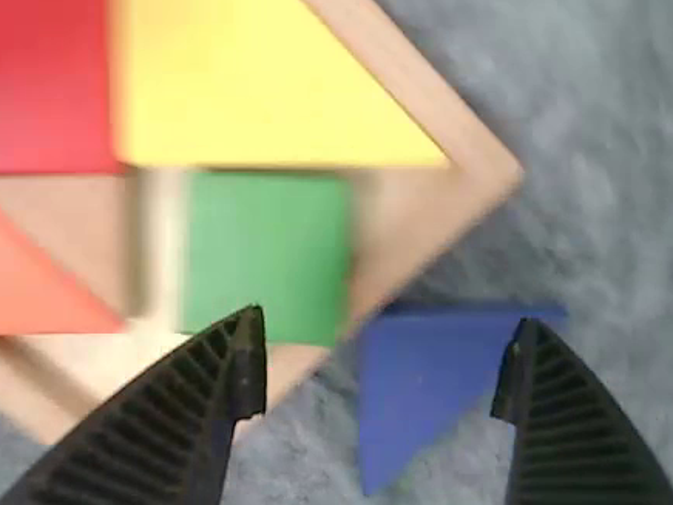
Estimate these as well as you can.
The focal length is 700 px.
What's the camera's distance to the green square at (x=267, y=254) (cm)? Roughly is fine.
The green square at (x=267, y=254) sits about 16cm away.

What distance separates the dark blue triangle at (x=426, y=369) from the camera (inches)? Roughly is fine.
Estimated at 7in.

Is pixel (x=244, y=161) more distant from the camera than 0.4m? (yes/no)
No.

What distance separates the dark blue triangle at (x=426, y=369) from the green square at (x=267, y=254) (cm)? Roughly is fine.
approx 5cm

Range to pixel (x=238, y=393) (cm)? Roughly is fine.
About 11cm.

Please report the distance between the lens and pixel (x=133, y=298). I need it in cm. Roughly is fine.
Around 16cm.

